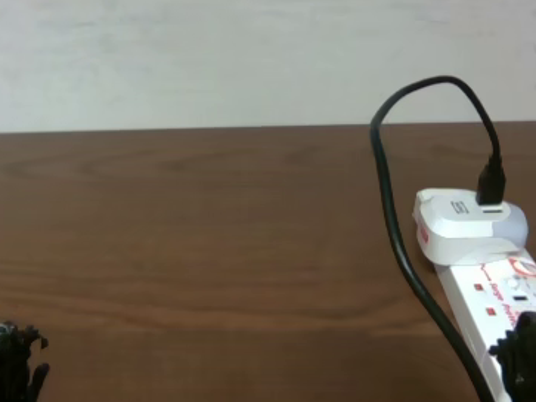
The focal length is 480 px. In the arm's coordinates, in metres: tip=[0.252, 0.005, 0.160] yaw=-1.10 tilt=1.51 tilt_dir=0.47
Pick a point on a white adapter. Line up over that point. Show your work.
White adapter: pixel (473, 237)
Going straight down, the gripper lands: below the picture
Gap right in the picture ≈ 0.140 m
Gap up in the picture ≈ 0.209 m
Picture right, in the arm's axes = (cos(yaw), sin(yaw)) = (cos(-1.10), sin(-1.10)) = (0.454, -0.891)
Picture up, in the arm's axes = (-sin(yaw), cos(yaw)) = (0.891, 0.454)
Move = gap right × picture right + gap up × picture up = 0.140 × (0.454, -0.891) + 0.209 × (0.891, 0.454) = (0.250, -0.030) m
New position = tip + move = (0.252, 0.005) + (0.250, -0.030) = (0.502, -0.025) m
Distance to move = √(0.250² + (-0.030)²) = 0.252 m
Lined up to begin with (within 0.02 m)? 0.252 ≥ 0.02, so no
